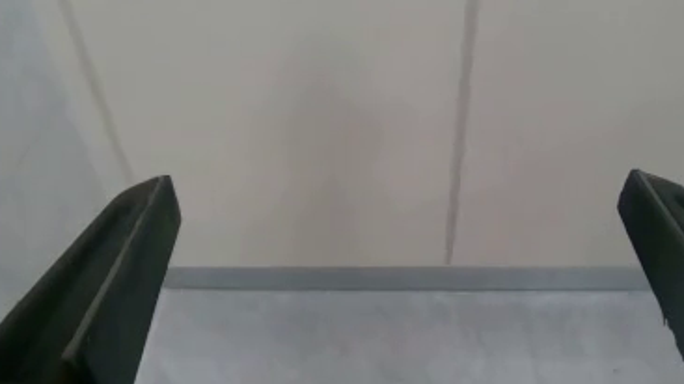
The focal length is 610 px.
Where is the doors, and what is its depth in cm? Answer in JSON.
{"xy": [321, 45], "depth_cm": 63.9}
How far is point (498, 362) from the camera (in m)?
0.884
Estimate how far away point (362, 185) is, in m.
0.766
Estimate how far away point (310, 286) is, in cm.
96.5
